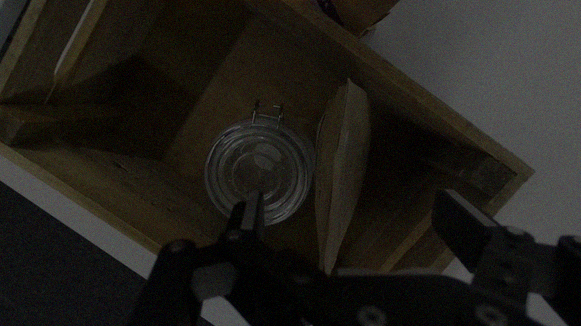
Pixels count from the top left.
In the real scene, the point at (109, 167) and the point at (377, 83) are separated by 25 centimeters, point to point.
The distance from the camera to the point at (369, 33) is 34 centimeters.
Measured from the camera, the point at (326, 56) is 30 centimeters away.
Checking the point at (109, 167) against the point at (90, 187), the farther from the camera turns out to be the point at (109, 167).
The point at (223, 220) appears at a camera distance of 34 centimeters.
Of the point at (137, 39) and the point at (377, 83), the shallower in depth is the point at (377, 83).
